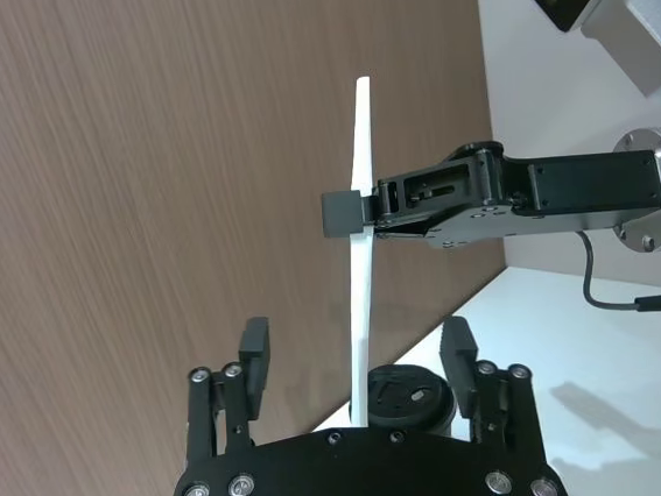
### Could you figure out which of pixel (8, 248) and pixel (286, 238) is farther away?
pixel (286, 238)

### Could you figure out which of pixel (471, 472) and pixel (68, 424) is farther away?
pixel (68, 424)

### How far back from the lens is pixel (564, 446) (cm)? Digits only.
43

